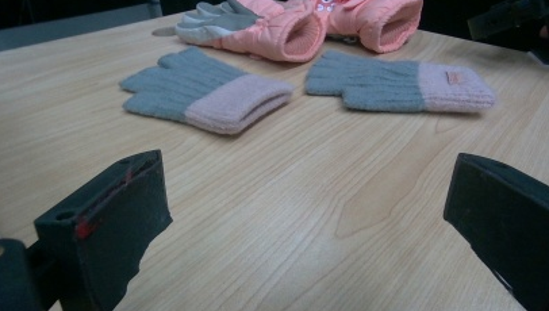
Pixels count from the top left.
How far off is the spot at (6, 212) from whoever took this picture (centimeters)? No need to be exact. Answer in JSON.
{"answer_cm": 17}
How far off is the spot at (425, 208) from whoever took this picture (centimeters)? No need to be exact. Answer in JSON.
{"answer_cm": 16}
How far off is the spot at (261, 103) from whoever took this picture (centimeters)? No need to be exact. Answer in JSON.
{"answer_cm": 23}
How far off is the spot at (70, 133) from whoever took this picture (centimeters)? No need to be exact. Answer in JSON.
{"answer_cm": 23}
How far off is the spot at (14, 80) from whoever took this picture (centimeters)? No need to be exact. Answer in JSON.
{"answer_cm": 31}
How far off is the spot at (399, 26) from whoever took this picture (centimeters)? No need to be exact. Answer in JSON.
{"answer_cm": 35}
